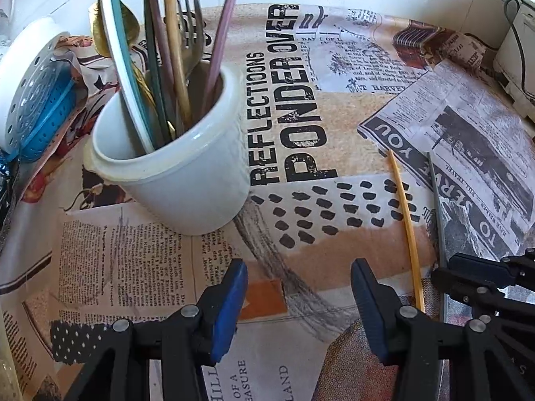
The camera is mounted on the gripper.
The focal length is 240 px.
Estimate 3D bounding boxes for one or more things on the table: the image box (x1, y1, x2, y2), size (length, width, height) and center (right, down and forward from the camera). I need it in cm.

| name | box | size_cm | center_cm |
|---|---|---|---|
| white ceramic pot | [84, 65, 250, 235] | [9.0, 6.4, 9.3] | [-5.4, -1.8, 14.7] |

